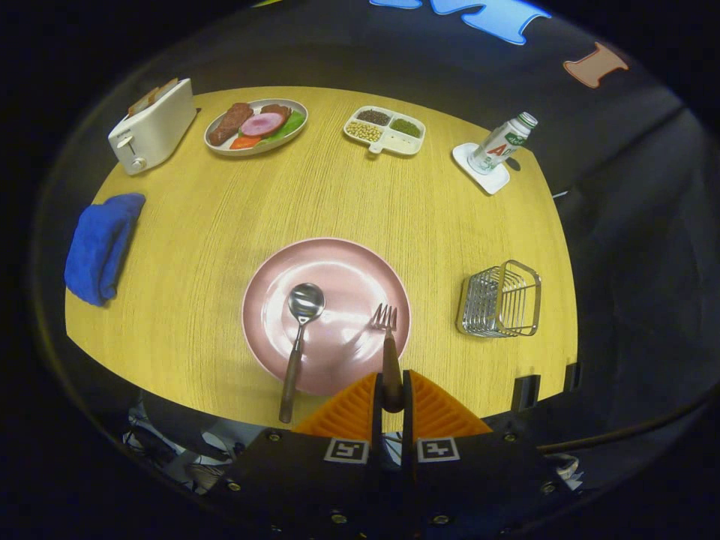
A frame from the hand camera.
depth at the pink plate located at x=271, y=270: 0.29m.
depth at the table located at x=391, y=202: 0.39m.
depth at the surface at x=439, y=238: 0.38m.
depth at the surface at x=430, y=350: 0.31m.
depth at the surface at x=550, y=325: 0.37m.
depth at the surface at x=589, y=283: 0.57m.
